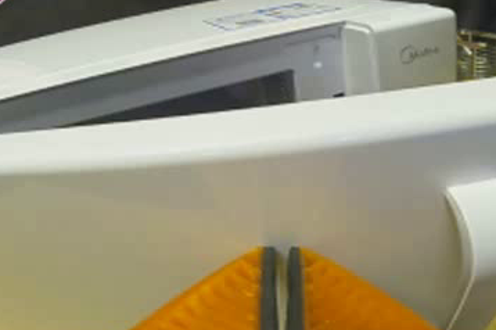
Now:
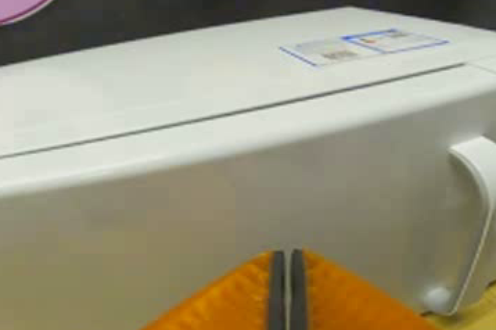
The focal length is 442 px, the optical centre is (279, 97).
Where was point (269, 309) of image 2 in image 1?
on the gripper
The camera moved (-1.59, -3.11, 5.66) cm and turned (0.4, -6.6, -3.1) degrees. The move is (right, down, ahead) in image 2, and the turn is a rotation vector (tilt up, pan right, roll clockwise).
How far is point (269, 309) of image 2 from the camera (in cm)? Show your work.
In image 1: it moves with the camera, so can't triangulate
Depth by eye: about 10.8 cm
